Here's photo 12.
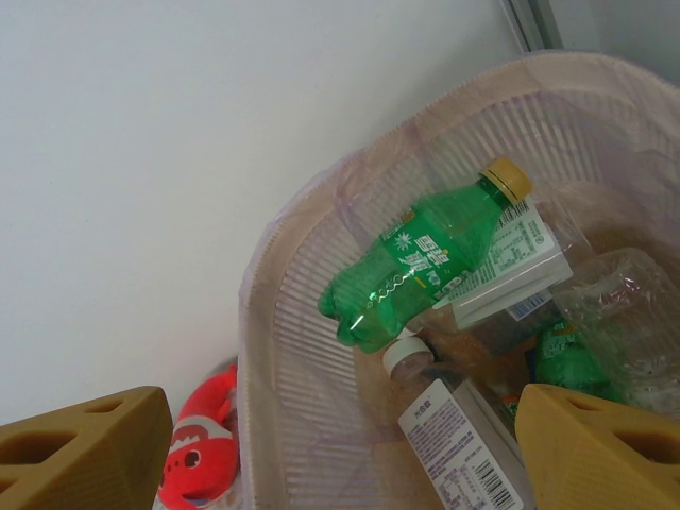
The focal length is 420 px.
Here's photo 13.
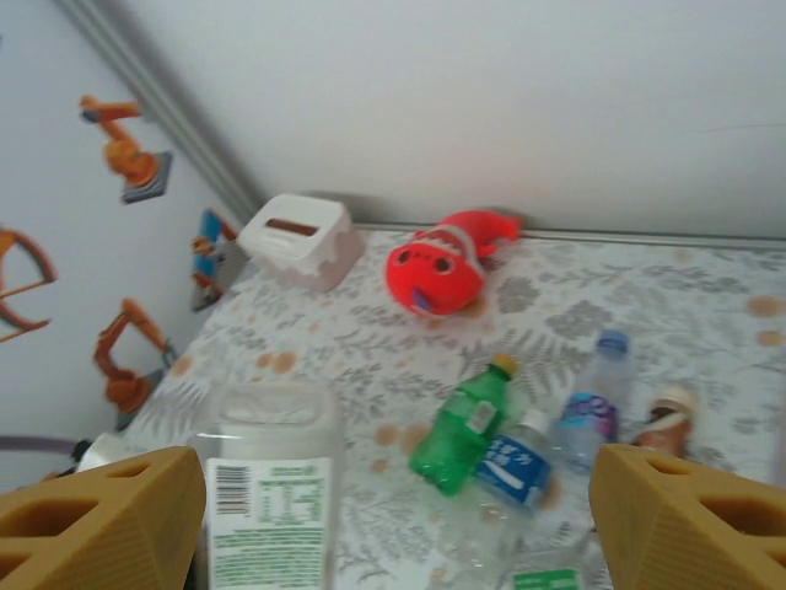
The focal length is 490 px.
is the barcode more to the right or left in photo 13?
left
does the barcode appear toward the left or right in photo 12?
right
